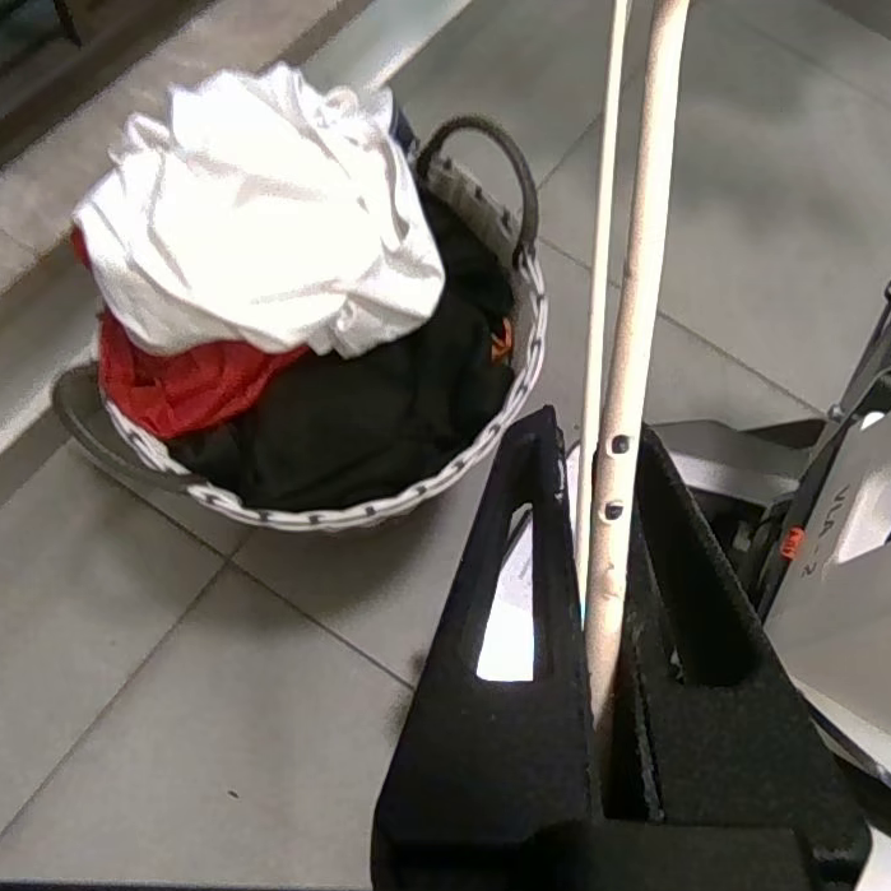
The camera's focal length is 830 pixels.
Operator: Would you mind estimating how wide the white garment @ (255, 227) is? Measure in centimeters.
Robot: 25.3
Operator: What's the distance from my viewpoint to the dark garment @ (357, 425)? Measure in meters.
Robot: 0.665
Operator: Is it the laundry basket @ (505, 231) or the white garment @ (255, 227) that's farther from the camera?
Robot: laundry basket
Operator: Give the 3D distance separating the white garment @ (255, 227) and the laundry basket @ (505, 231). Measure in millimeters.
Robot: 234
